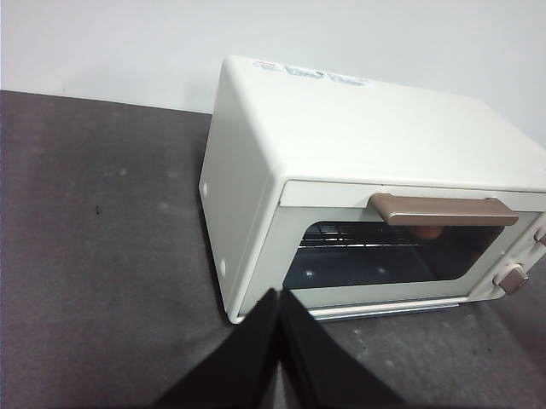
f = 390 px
Question: hmm, the tan handle at (398, 210)... left of my hand or right? Tell me briefly.
Answer: Relative to the gripper, the tan handle at (398, 210) is on the right.

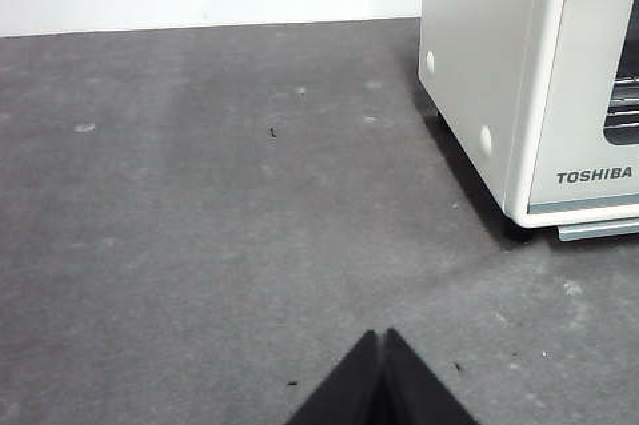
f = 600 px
Question: hmm, the cream TOSHIBA toaster oven at (610, 36)... left of my hand or right? Tell me briefly.
Answer: Relative to the gripper, the cream TOSHIBA toaster oven at (610, 36) is on the right.

